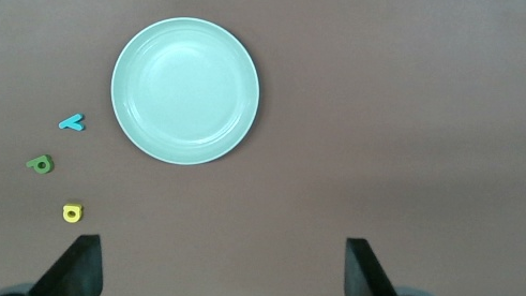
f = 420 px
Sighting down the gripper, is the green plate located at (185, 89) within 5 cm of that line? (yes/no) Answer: No
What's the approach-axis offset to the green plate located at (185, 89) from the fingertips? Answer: Estimated 41.5 cm.
